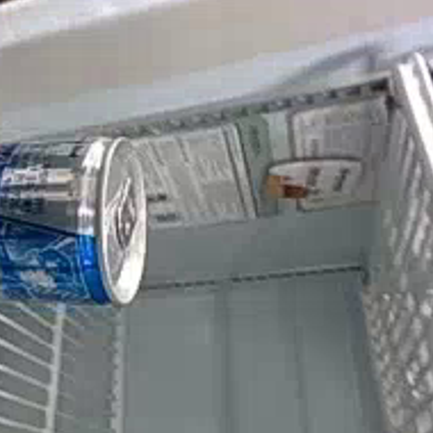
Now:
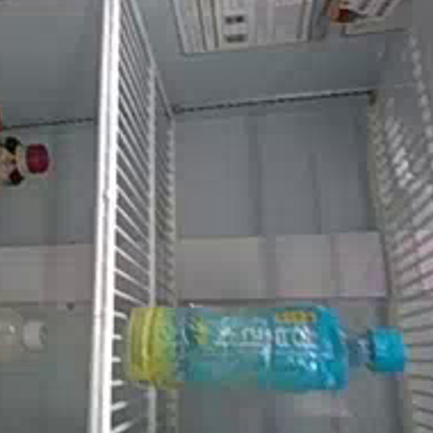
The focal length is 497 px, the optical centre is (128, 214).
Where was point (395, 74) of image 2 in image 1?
[378, 255]
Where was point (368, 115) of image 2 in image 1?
[361, 296]
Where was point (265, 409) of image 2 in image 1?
out of view
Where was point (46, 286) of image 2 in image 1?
out of view
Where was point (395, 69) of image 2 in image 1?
[378, 249]
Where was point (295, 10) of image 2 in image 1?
[228, 186]
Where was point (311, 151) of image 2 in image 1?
[294, 341]
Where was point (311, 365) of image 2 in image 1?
out of view
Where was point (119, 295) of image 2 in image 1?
out of view
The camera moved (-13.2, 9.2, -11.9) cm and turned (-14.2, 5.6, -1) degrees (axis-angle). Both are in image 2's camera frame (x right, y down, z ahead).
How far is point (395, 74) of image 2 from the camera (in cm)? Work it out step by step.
Same point in image 1: (378, 255)
Lens distortion: small
Corrected for the turn = (378, 255) rotated by (14.2, -5.6, 1) degrees = (322, 136)
Shift in x = 322 - 395 = -73 px
Pixels from centre = 322 - 128 = 194 px
Depth = (focal length * move right - pixels from centre * move ahead) / shift = (497 * (-13.2) - 194 * (-11.9)) / (-73) = (-6560.4 - (-2308.6)) / (-73) = -4251.8 / (-73) = 58.2 cm
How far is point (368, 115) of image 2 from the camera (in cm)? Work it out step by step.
Same point in image 1: (361, 296)
Lens distortion: small
Corrected for the turn = (361, 296) rotated by (14.2, -5.6, 1) degrees = (302, 175)
Shift in x = 302 - 368 = -66 px
Pixels from centre = 302 - 128 = 174 px
Depth = (focal length * move right - pixels from centre * move ahead) / shift = (497 * (-13.2) - 174 * (-11.9)) / (-66) = (-6560.4 - (-2070.6)) / (-66) = -4489.8 / (-66) = 68.0 cm
